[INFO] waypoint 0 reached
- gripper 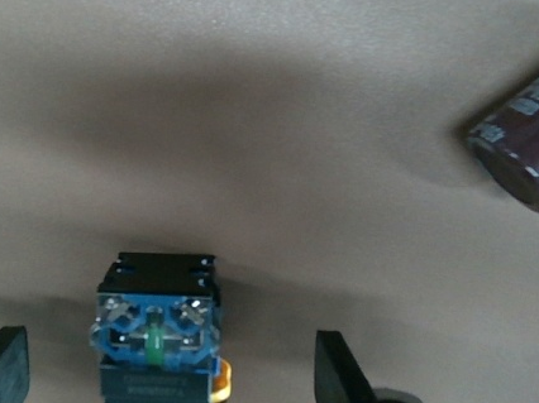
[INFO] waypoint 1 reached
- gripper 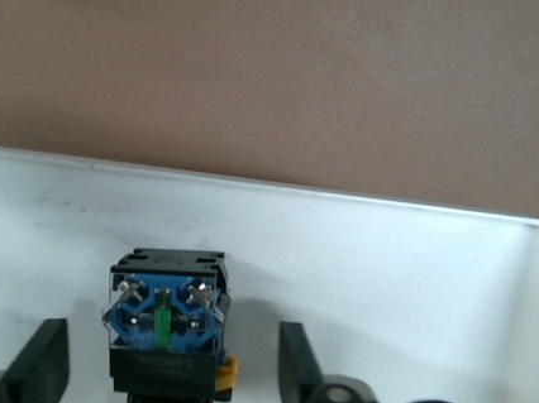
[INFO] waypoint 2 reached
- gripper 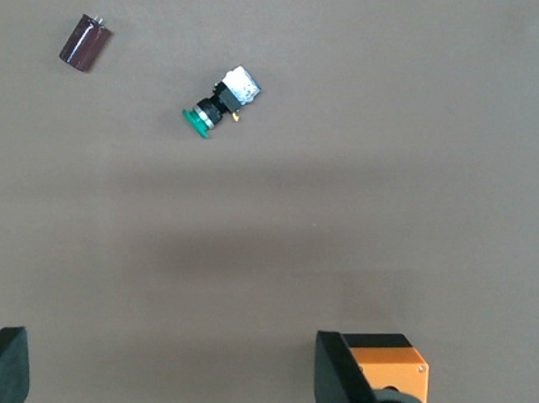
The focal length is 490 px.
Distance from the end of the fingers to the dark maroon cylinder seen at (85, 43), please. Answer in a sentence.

It measures 0.389 m.

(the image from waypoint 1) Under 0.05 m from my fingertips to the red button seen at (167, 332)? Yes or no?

Yes

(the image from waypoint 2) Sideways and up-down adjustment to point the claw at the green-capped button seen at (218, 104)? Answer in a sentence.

Move the gripper 0.024 m right and 0.081 m up.

